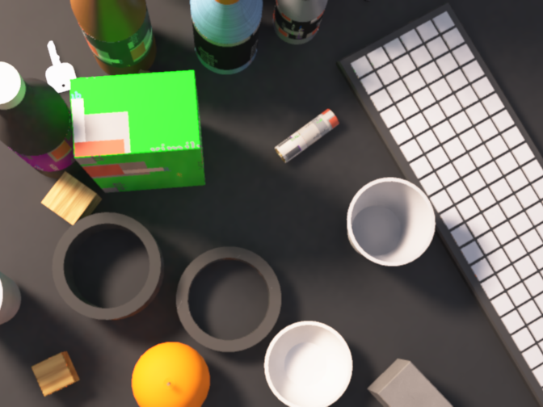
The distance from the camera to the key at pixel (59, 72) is 85.8 cm.
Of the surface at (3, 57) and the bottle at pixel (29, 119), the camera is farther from the surface at (3, 57).
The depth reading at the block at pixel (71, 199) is 81.0 cm.
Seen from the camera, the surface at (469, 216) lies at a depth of 84.7 cm.
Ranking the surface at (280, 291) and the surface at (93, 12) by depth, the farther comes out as the surface at (280, 291).
